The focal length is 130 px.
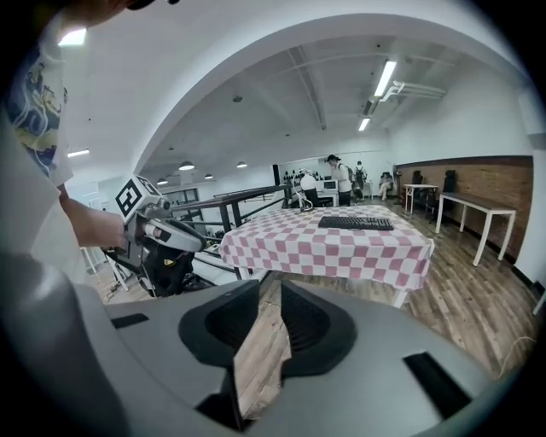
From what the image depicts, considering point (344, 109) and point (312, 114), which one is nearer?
point (344, 109)

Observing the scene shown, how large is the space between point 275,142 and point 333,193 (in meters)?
5.12

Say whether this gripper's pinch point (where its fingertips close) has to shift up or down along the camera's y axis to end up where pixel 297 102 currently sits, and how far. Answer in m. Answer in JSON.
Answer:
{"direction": "up", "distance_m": 3.746}

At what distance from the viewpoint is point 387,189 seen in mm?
4337

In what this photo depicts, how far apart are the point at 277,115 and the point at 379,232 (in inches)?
200.44

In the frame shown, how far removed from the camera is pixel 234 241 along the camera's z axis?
929 millimetres

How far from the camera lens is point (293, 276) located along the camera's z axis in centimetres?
146.1

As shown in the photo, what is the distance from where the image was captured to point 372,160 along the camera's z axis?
4.78m

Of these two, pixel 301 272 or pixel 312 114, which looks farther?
pixel 312 114

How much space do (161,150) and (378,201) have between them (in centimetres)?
886.4

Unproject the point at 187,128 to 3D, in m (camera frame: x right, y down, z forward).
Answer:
(-2.712, -2.874, 3.279)

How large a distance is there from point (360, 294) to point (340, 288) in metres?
0.21

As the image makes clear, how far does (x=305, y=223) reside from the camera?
924 millimetres

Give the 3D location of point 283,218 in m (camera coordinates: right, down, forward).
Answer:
(0.117, 0.012, 1.157)

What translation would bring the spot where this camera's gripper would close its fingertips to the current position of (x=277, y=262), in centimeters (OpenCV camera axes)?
(5.3, 24.7, 71.0)

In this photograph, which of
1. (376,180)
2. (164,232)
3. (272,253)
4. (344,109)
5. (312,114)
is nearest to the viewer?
(164,232)

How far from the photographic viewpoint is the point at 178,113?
1166 millimetres

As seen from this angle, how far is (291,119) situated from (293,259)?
5.54 meters

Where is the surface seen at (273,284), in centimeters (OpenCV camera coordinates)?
(3.2, 79.0, 139.6)

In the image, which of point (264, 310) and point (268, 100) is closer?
point (264, 310)

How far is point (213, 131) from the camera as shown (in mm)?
4101

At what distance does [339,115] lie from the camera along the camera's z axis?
12.848 feet

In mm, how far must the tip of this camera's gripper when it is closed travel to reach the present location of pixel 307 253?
633

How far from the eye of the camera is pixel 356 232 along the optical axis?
635mm

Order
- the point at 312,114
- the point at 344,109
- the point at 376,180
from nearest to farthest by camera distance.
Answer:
1. the point at 344,109
2. the point at 312,114
3. the point at 376,180

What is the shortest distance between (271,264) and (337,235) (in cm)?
46.5

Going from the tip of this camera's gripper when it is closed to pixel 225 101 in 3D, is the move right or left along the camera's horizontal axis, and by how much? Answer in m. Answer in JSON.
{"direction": "left", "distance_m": 1.195}
